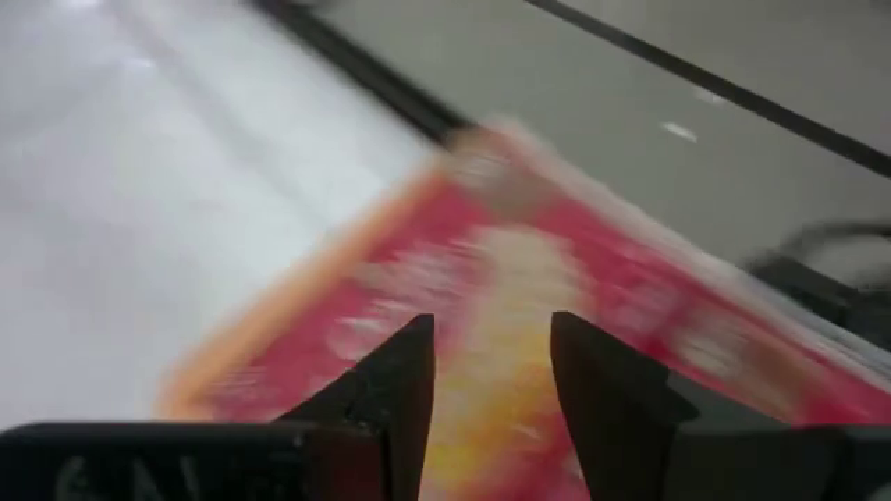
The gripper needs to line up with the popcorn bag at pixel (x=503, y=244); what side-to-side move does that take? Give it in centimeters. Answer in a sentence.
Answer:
The side offset from the fingertips to the popcorn bag at pixel (x=503, y=244) works out to 1.1 centimeters right.
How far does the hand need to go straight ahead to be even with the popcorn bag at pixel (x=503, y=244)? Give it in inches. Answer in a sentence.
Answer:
To be level with the popcorn bag at pixel (x=503, y=244), the gripper must still advance 2.9 inches.
